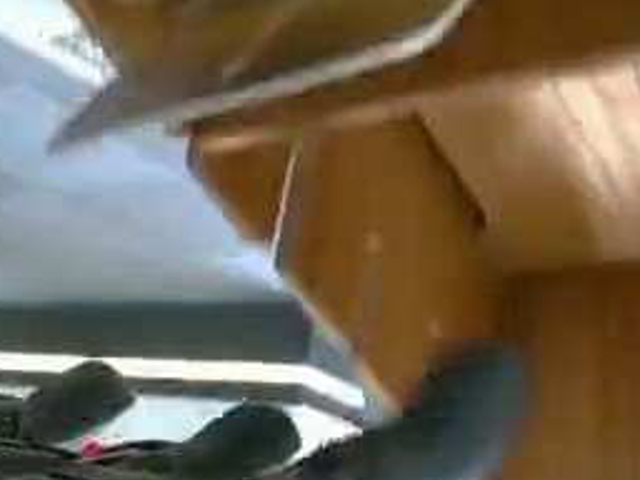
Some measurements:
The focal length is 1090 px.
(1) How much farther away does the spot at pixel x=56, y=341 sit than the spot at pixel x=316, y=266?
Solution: 3593 millimetres
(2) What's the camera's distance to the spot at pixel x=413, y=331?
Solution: 215 millimetres
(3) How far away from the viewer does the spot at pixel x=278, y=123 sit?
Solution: 163 millimetres
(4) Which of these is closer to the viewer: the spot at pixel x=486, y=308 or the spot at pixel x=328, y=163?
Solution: the spot at pixel x=328, y=163
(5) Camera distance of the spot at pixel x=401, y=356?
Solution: 211 millimetres
